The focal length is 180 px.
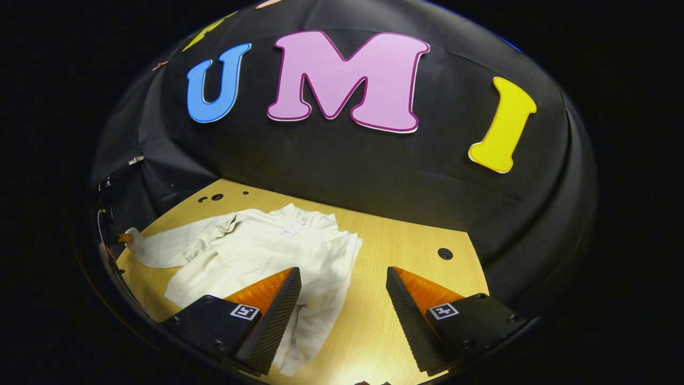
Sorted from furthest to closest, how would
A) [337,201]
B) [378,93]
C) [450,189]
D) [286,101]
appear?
[337,201] > [450,189] > [286,101] > [378,93]

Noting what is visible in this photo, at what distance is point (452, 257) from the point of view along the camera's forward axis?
40.8cm

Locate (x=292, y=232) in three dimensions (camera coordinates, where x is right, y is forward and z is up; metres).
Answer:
(-0.140, 0.449, -0.113)

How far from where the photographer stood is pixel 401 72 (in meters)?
0.25

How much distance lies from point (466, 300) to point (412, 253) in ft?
1.31

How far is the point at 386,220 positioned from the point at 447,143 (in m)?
0.34

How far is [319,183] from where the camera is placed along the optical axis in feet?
1.74

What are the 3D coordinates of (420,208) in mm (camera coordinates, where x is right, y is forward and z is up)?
(247, 504, -43)

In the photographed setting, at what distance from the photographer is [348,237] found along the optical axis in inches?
15.89

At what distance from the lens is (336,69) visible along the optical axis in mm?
272

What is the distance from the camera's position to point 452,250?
43.4 centimetres

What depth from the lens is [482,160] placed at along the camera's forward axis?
0.33m

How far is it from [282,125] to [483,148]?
52.4 cm

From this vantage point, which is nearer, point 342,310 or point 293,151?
point 342,310

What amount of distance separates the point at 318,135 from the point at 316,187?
0.21m

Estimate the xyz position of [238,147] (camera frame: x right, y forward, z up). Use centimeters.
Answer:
(-35.4, 48.0, 19.0)

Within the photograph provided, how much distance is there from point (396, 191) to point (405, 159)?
119 millimetres

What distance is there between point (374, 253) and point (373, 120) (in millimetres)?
370

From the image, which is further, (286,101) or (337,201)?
(337,201)

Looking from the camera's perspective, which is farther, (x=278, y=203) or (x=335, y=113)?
(x=278, y=203)

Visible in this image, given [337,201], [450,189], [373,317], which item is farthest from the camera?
[337,201]

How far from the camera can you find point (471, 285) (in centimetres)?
30.8

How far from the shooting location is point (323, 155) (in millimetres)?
444
